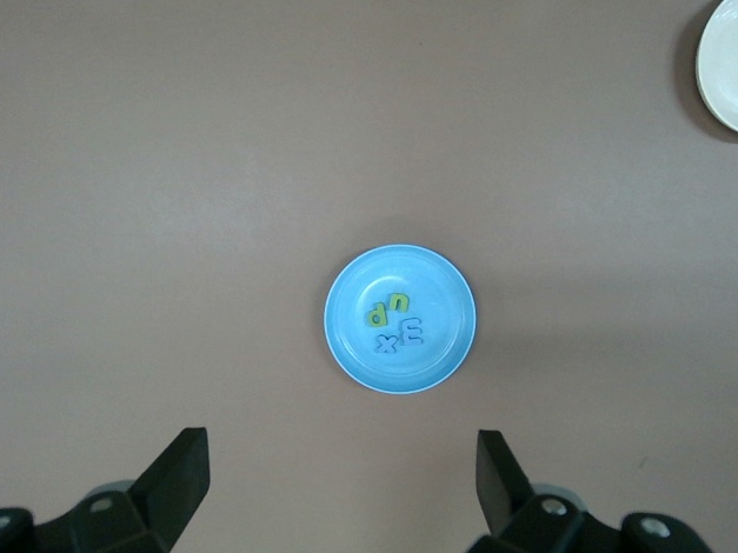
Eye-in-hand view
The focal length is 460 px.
the blue plate at (444, 297) ↔ point (62, 235) distance: 524 millimeters
point (666, 227) z-depth: 615 millimeters
Euclidean distance point (17, 482) to point (503, 382): 704 millimeters
3D distance between point (524, 57) and point (364, 158): 248 millimeters
direct distance point (666, 227)–point (547, 305): 192 millimeters
the blue plate at (444, 297) observed depth: 618 millimeters
distance camera to point (364, 158): 610 millimeters
